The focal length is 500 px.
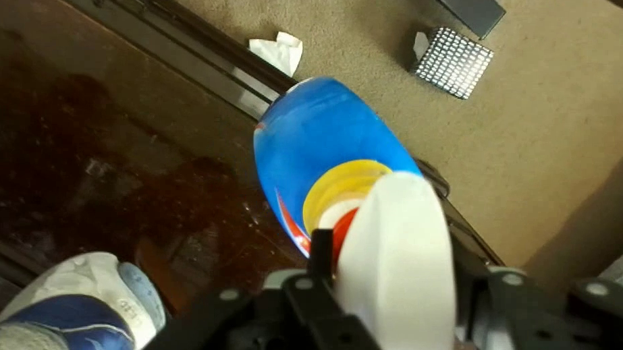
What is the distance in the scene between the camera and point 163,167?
1.540 feet

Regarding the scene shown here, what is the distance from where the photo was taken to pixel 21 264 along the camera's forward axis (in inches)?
19.41

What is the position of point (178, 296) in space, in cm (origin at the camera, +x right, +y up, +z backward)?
(-10.0, -9.2, -36.6)

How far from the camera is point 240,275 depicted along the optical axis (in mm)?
497

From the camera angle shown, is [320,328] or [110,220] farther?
[110,220]

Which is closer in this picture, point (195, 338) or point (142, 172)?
point (195, 338)

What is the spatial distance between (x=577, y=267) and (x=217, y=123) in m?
1.28

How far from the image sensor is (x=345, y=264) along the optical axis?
149 millimetres

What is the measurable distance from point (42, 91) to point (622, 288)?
0.47 m

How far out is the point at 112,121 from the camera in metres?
0.46

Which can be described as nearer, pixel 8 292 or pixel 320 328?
pixel 320 328

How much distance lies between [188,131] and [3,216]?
21.2cm

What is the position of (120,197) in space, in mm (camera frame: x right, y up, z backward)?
(-187, -22, -477)

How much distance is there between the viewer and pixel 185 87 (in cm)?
45.1

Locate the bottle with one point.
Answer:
[323, 131]

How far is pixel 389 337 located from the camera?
0.400 feet

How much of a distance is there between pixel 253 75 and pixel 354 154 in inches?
34.10

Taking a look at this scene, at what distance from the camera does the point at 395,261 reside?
12.9cm
